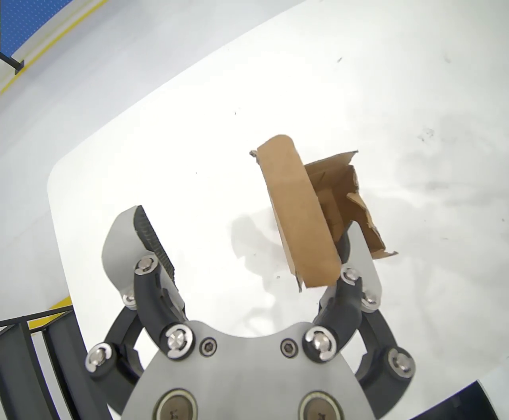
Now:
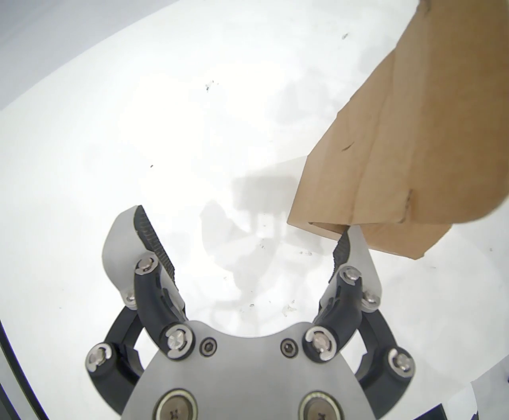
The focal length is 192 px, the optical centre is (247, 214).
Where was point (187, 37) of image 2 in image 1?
[218, 79]
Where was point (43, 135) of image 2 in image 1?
[117, 157]
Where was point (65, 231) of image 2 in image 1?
hidden
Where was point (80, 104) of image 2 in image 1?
[144, 133]
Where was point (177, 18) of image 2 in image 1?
[210, 66]
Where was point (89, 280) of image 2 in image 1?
hidden
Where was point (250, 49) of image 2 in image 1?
[265, 81]
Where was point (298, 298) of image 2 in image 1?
hidden
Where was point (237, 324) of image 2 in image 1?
[267, 294]
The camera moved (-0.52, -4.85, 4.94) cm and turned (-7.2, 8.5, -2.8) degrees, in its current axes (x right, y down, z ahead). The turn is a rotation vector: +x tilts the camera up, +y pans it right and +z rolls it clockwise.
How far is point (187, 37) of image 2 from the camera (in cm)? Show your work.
In image 1: (218, 79)
Lens distortion: too large to triangulate
Depth ≈ 22.1 cm
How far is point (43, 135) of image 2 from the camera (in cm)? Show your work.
In image 1: (117, 157)
Lens distortion: too large to triangulate
Depth ≈ 22.1 cm
